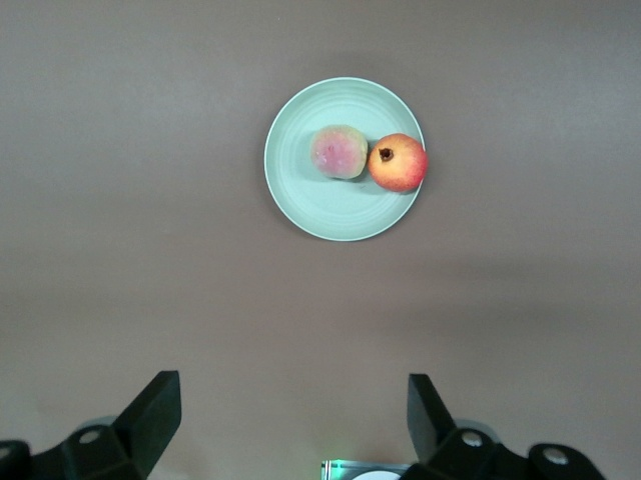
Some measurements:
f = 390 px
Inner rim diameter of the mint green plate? 0.210m
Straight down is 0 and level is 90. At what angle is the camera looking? 11°
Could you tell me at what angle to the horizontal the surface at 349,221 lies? 13°
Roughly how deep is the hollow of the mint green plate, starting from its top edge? 0.014m
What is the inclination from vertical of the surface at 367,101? 77°
